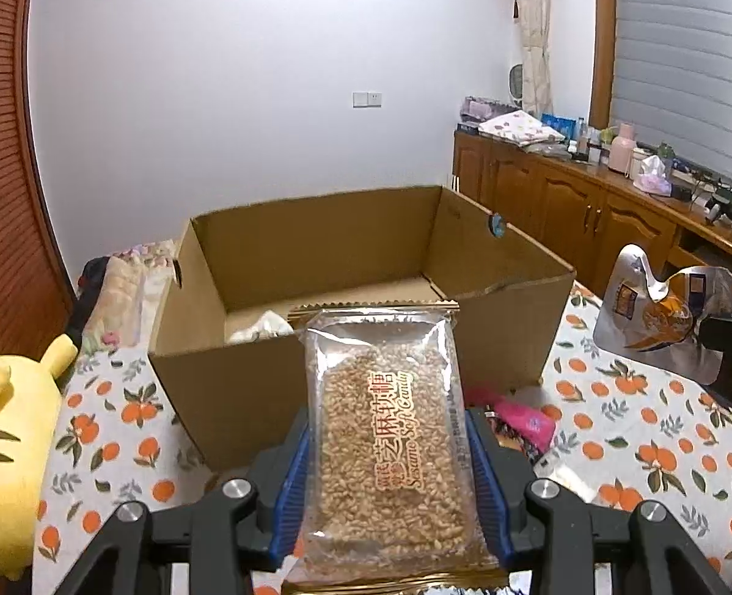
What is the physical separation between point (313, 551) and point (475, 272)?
1.148 ft

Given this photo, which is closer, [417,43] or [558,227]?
[558,227]

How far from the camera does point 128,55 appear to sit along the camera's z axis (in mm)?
1326

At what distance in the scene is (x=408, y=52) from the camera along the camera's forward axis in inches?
72.21

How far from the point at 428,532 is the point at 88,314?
0.969m

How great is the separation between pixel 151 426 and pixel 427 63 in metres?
2.272

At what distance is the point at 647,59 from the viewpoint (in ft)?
3.834

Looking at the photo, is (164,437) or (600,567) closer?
(600,567)

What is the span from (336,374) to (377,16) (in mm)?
2226

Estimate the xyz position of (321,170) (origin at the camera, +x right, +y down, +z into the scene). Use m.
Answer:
(-0.265, -0.733, 2.072)

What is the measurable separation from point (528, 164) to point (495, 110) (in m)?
0.484

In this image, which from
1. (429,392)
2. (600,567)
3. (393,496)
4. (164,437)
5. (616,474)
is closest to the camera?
(393,496)

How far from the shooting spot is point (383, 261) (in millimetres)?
469

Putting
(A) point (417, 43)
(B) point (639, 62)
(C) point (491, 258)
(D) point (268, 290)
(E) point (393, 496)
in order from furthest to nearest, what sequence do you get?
(A) point (417, 43), (B) point (639, 62), (D) point (268, 290), (C) point (491, 258), (E) point (393, 496)

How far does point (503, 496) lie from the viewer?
0.235 ft

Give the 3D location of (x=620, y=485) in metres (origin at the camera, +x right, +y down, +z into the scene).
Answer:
(0.200, 0.147, 0.219)

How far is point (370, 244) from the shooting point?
1.484 feet

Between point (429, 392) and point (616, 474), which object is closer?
point (429, 392)

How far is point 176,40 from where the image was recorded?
1.395 m

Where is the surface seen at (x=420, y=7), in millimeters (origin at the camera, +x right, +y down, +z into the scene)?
(272, -1694, 1688)

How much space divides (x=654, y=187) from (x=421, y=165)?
1.438 metres

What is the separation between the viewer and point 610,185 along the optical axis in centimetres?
121.6

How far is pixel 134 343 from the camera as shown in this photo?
75.1 centimetres
